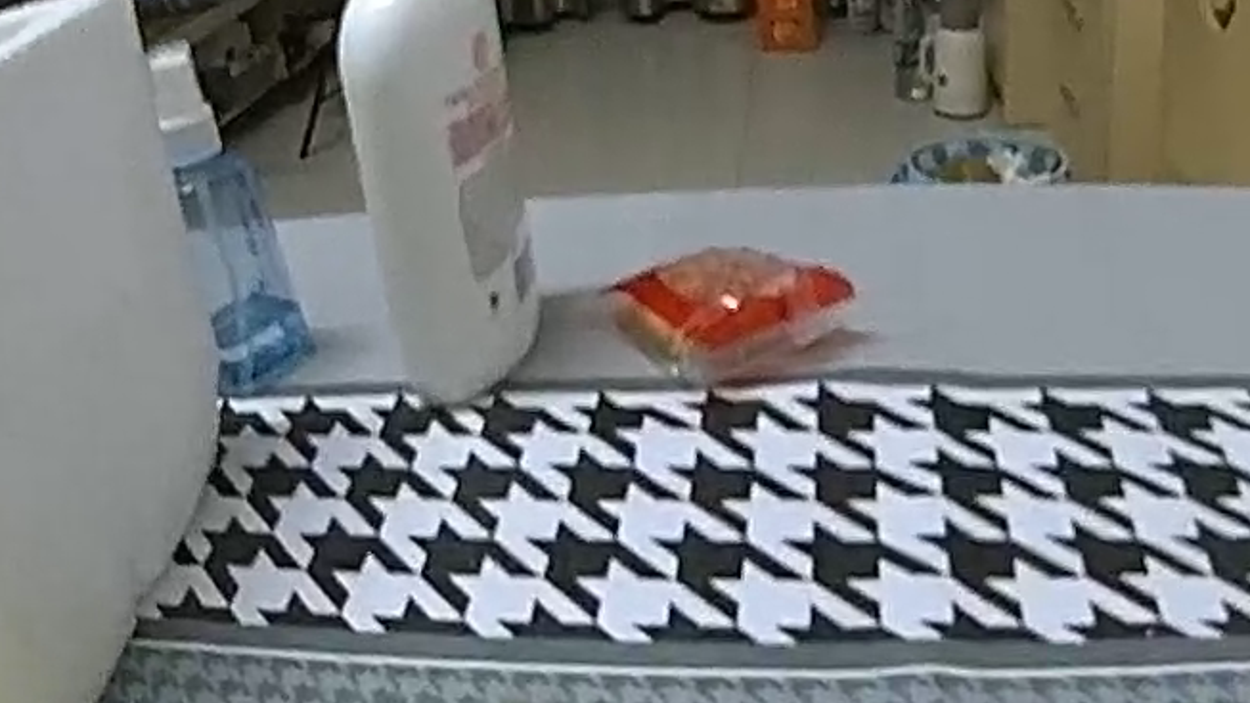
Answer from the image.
Prompt: If a person has spotted the pump bottle seen at (435, 154), is looking leftward in the picture the right advice for finding the red snack packet seen at (730, 305)?
Response: No.

Prompt: Would 'it's to the left of the pump bottle seen at (435, 154)' be a correct hint for locating the red snack packet seen at (730, 305) in this photo?
Response: No.

